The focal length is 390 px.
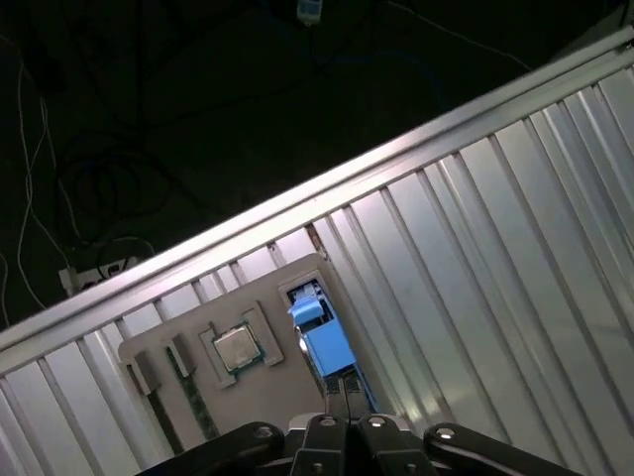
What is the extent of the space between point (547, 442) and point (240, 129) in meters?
1.080

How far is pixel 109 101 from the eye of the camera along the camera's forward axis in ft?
3.853

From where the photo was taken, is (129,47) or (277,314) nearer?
(277,314)

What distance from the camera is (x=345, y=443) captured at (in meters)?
0.101

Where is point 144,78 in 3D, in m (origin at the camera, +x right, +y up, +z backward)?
(-0.524, 0.498, -1.177)

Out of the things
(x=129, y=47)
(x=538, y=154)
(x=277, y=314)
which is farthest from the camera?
(x=129, y=47)

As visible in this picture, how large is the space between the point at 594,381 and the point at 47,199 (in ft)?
4.511

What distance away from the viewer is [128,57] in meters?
1.173

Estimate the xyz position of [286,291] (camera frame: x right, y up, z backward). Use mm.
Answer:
(-25, -40, -329)

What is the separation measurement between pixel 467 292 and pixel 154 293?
0.299 metres

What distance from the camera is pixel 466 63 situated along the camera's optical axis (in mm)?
1243

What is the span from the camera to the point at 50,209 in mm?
1173

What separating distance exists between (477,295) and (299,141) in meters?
0.925

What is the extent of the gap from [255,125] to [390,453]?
3.917ft

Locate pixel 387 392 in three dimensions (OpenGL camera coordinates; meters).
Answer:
(0.068, -0.144, -0.377)

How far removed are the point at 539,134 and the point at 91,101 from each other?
1.240m

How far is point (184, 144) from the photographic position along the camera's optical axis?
1185 millimetres

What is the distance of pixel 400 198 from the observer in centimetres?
37.8

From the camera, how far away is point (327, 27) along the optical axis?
1.210 meters

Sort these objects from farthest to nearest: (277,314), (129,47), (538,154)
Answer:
1. (129,47)
2. (538,154)
3. (277,314)

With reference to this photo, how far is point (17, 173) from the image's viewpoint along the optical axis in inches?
46.19
